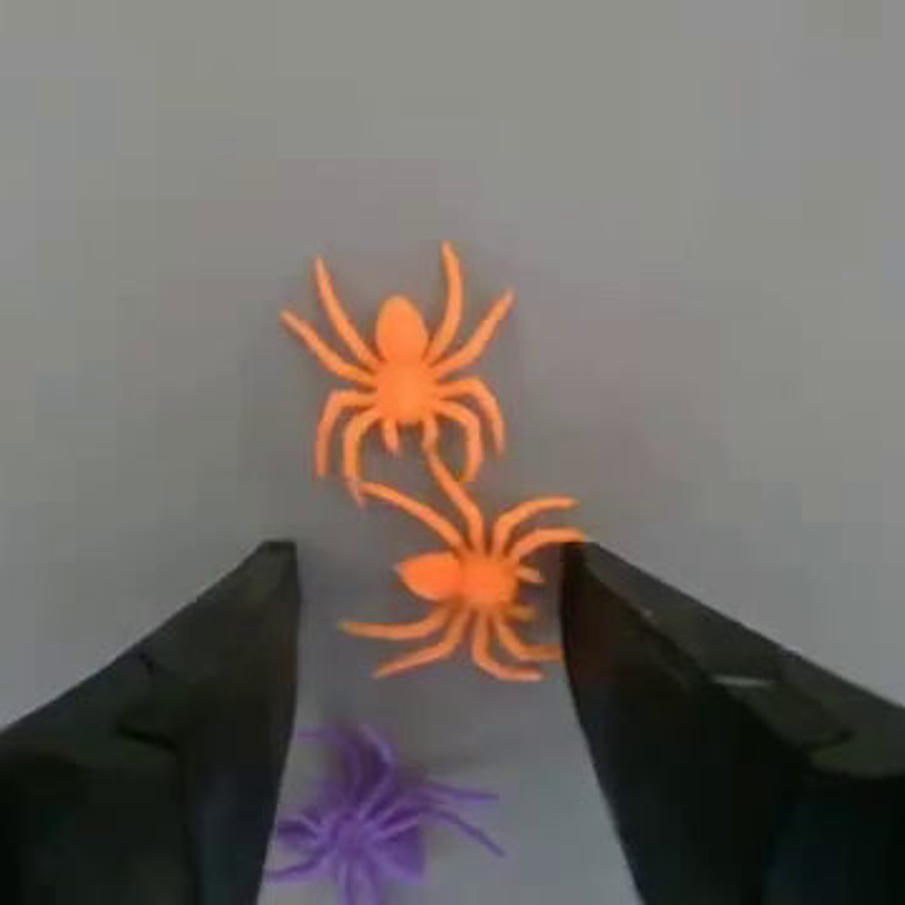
The straight-line distance between the gripper tips and the purple spider at <371, 810> is 3cm.
